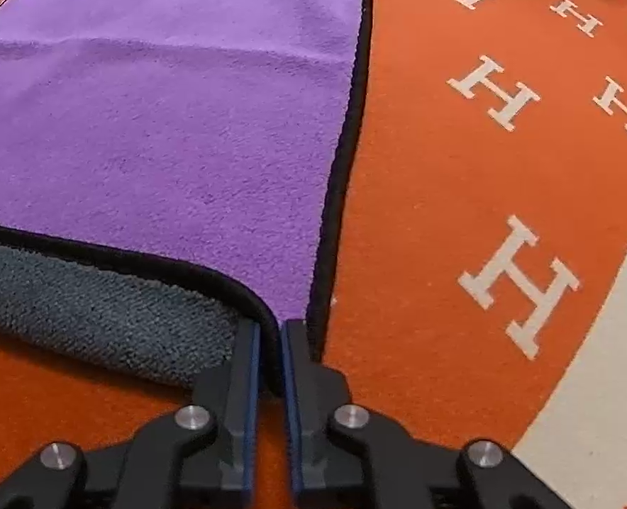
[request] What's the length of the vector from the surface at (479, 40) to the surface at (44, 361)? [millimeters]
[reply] 291 mm
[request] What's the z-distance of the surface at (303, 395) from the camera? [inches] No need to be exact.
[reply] Depth: 3 in.
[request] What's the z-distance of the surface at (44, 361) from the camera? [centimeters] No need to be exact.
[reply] Its depth is about 13 cm.
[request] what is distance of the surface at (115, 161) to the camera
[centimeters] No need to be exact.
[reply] Depth: 17 cm.
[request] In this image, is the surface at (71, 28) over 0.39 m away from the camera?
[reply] no
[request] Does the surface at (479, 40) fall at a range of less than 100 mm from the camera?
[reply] no
